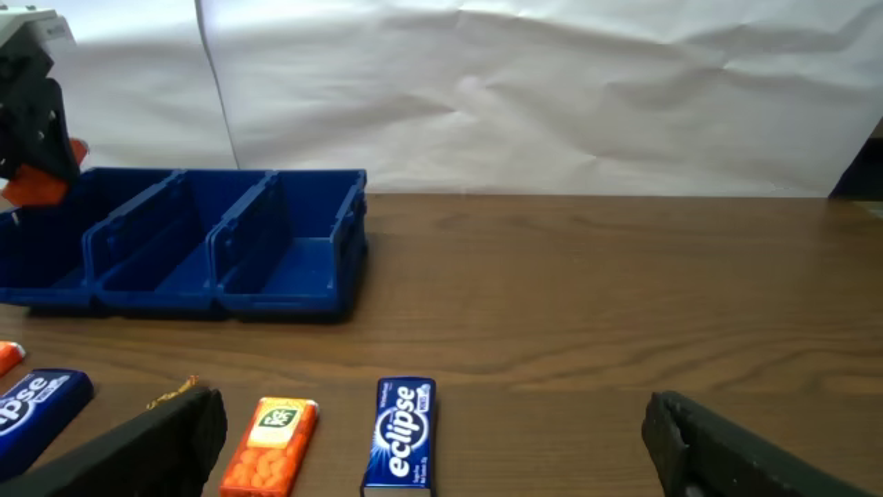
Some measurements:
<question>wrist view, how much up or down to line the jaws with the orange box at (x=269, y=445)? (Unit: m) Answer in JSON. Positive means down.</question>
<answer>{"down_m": 0.147}</answer>
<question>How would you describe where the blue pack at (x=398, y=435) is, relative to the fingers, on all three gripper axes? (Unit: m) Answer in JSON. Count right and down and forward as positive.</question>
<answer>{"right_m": -0.026, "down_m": 0.140, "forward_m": 0.104}</answer>
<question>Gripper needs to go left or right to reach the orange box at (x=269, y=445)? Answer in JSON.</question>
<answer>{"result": "left"}</answer>
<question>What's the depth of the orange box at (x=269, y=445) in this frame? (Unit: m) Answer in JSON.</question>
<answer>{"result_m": 0.259}</answer>
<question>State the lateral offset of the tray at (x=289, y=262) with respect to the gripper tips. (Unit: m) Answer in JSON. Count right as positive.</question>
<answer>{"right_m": -0.156}</answer>
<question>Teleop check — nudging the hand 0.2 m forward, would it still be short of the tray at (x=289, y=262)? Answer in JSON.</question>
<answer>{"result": true}</answer>
